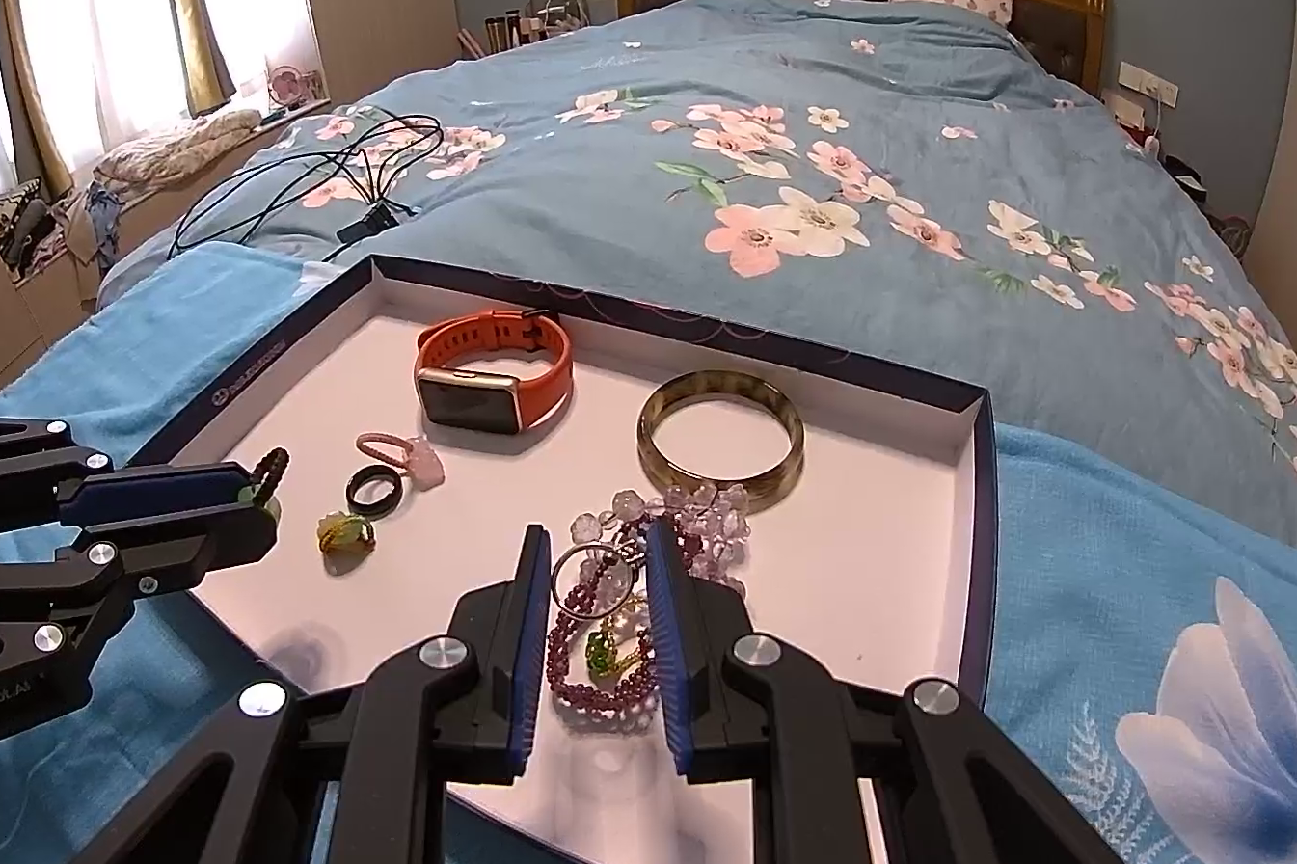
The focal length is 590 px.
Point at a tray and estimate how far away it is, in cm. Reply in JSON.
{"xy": [872, 566], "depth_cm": 17.2}
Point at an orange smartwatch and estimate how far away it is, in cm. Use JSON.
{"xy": [454, 396], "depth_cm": 22.2}
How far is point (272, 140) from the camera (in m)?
1.91
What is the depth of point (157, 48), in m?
1.57
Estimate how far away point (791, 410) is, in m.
0.21
